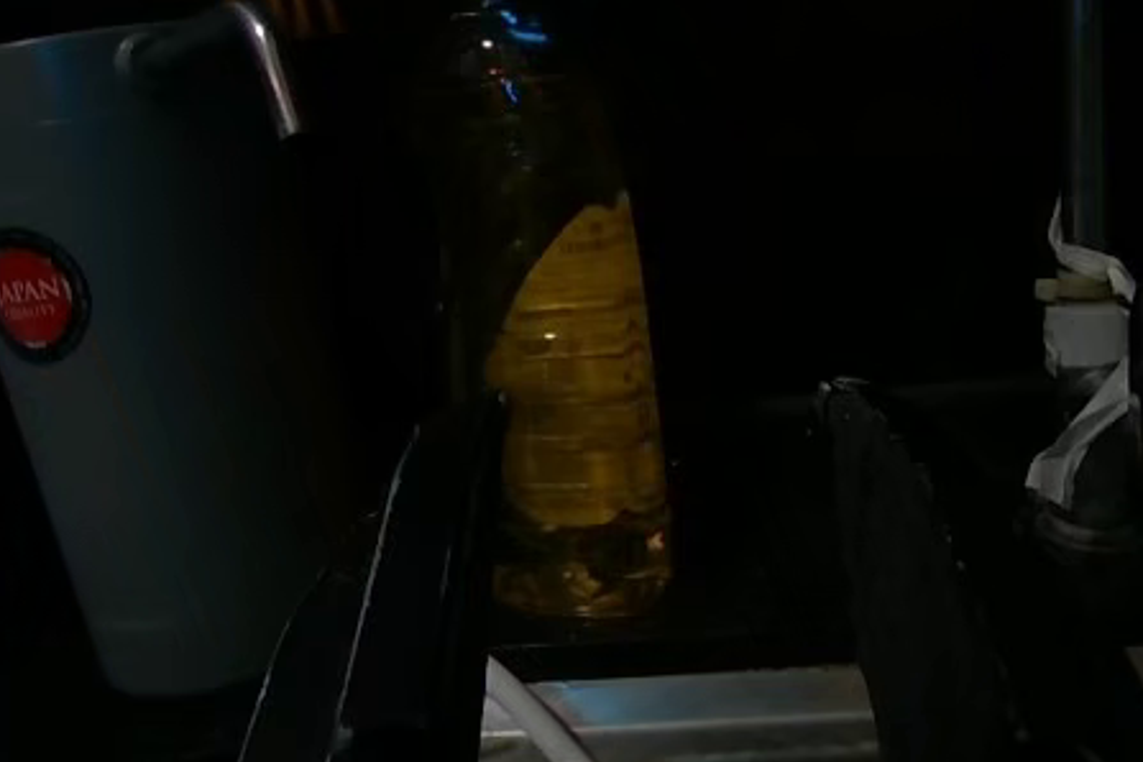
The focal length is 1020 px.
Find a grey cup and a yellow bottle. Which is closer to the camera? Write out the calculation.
Grey cup: pixel (124, 356), depth ≈ 34.3 cm
Yellow bottle: pixel (576, 410), depth ≈ 40.2 cm
Comparison: 34.3 < 40.2
Answer: grey cup
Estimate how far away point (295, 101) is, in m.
0.25
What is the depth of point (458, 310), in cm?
40.7
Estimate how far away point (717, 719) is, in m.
0.37
